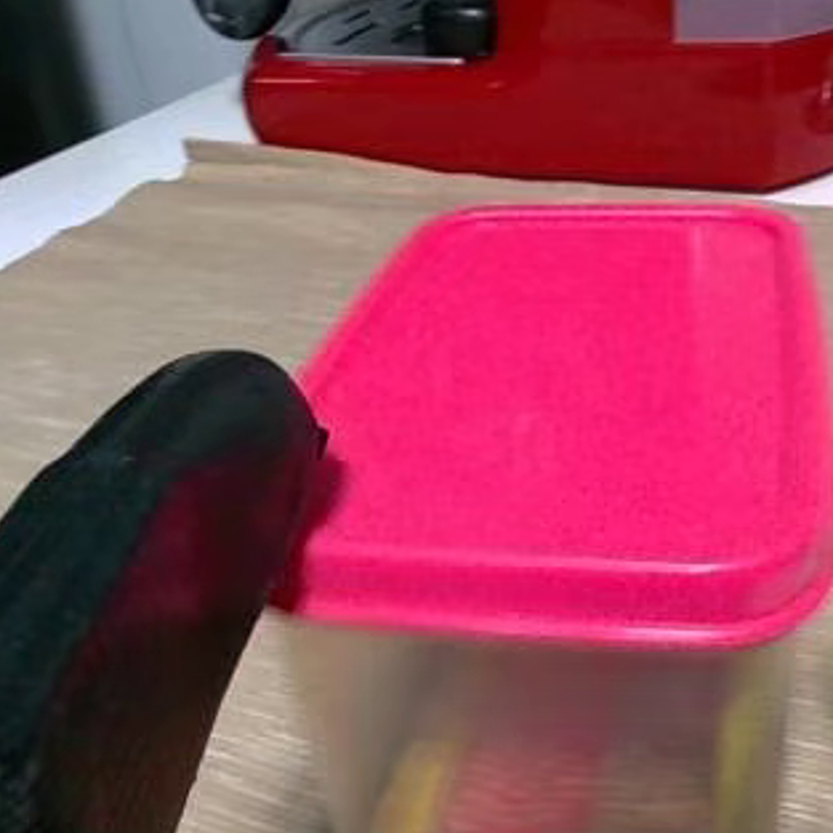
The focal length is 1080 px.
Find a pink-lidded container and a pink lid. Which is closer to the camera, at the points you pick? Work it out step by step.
Pink-lidded container: pixel (568, 560), depth ≈ 10.1 cm
Pink lid: pixel (573, 400), depth ≈ 12.7 cm
Comparison: 10.1 < 12.7
Answer: pink-lidded container
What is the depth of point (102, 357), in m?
0.292
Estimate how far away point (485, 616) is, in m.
0.102
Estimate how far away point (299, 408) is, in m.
0.101
